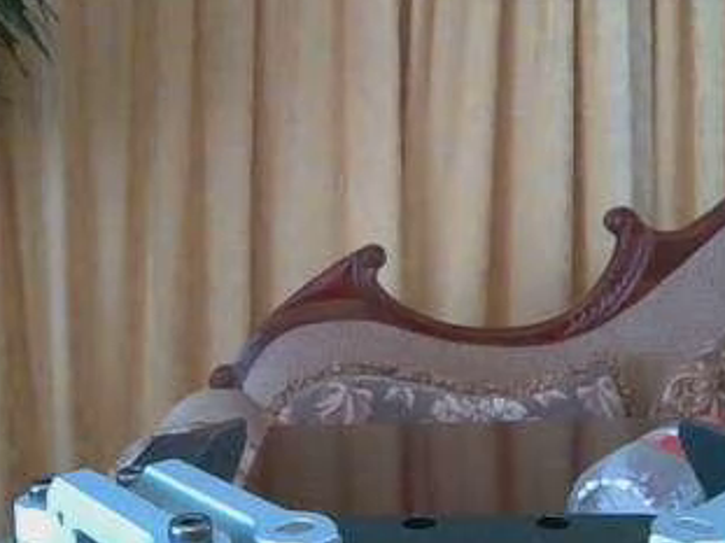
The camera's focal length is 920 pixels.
Does the spot at column 313, row 408 or the spot at column 621, row 52 sit farther from the camera?
Answer:
The spot at column 621, row 52
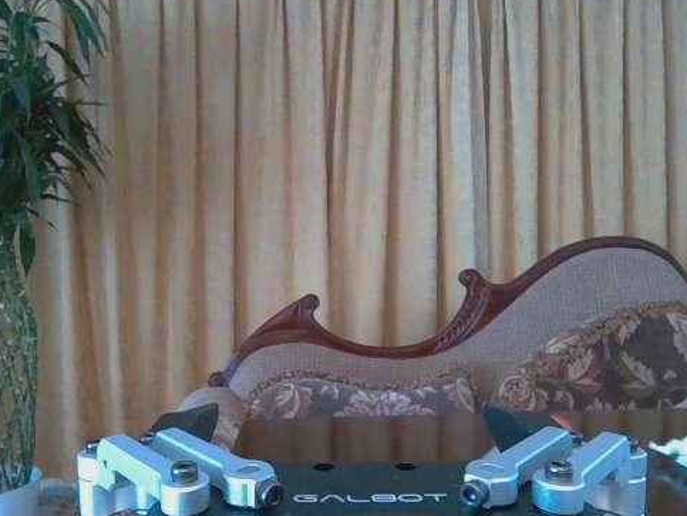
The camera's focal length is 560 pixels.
Does the spot at column 425, row 246 or the spot at column 679, row 294 sit farther from the camera?
Answer:
The spot at column 425, row 246
